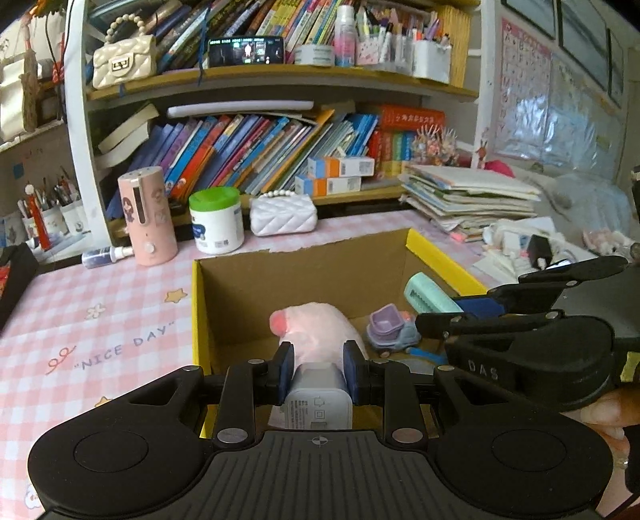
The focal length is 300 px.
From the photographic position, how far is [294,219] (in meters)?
0.552

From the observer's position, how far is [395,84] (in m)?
0.604

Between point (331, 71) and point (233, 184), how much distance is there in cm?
32.7

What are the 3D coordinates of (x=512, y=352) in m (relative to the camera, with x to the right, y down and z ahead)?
(0.077, 0.031, 0.100)

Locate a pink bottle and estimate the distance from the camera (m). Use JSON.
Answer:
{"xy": [148, 216], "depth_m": 0.431}

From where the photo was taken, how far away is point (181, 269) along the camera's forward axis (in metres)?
0.470

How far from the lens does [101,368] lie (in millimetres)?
283

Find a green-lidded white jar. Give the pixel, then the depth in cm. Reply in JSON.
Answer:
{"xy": [216, 220], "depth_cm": 47.4}

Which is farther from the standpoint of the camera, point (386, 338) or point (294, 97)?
point (294, 97)

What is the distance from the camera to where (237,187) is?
0.640 metres

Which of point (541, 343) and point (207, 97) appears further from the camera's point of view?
point (207, 97)

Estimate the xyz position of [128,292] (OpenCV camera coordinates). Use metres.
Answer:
(-0.312, 0.025, 0.413)

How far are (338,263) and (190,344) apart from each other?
0.203 m

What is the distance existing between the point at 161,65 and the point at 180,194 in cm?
28.5

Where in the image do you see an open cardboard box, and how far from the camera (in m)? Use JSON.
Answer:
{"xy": [248, 280], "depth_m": 0.295}

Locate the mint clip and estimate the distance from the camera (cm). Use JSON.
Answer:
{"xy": [428, 296], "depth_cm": 20.4}

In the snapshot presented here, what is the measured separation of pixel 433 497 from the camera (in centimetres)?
4.1

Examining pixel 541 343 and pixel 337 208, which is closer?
pixel 541 343

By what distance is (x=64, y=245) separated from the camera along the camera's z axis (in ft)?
1.766

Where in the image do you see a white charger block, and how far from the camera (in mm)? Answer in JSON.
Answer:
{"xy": [320, 400], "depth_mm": 101}

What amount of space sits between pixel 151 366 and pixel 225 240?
262 millimetres

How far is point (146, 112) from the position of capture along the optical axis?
456 mm

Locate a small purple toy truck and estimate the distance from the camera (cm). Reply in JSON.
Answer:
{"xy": [390, 330], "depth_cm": 30.7}
